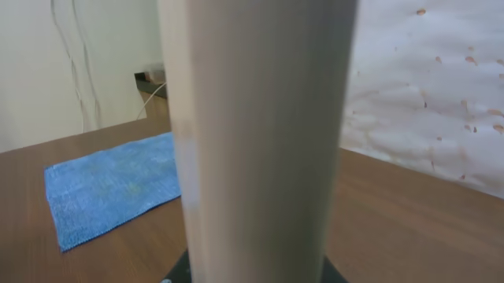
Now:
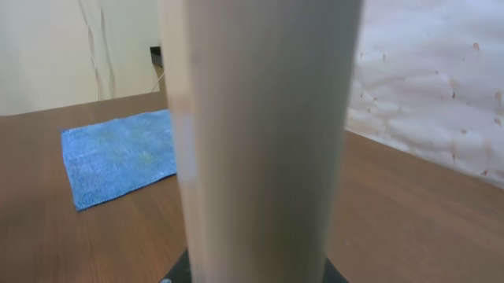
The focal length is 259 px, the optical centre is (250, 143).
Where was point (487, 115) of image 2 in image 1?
[457, 122]
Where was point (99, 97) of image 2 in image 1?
[85, 129]
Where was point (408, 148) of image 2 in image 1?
[390, 158]
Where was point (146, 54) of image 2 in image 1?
[131, 81]
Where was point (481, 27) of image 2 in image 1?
[440, 42]
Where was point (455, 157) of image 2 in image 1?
[434, 164]
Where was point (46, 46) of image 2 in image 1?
[29, 81]
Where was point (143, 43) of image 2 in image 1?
[128, 71]
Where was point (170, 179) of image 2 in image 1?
[158, 209]
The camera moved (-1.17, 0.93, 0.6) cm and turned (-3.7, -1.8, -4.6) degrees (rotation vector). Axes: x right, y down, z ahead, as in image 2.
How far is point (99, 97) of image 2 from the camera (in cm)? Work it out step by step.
In image 1: (85, 129)
Lens distortion: small
Corrected for the turn = (85, 129) rotated by (3.7, 1.8, 4.6) degrees = (97, 100)
Shift in y = 100 - 97 = 3 px, too small to triangulate
Depth by eye ≈ 144.1 cm
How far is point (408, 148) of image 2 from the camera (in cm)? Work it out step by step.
In image 1: (390, 158)
Lens distortion: small
Corrected for the turn = (390, 158) rotated by (3.7, 1.8, 4.6) degrees = (399, 153)
Shift in x = 399 - 408 = -9 px, too small to triangulate
Depth by eye ≈ 44.4 cm
